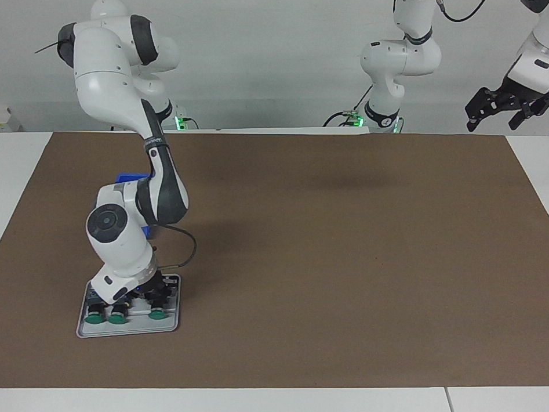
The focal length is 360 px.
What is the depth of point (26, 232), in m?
0.992
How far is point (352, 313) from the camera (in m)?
0.883
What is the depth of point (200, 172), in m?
1.137
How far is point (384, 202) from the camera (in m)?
1.077
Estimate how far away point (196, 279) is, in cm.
92.6
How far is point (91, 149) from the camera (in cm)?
118.4
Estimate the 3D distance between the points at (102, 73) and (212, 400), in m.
0.703
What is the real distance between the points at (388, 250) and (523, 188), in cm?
52.2
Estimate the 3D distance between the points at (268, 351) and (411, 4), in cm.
100.0
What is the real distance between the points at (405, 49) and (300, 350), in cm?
92.8
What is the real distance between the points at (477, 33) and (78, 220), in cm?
182.3
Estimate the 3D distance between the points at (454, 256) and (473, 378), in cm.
30.5
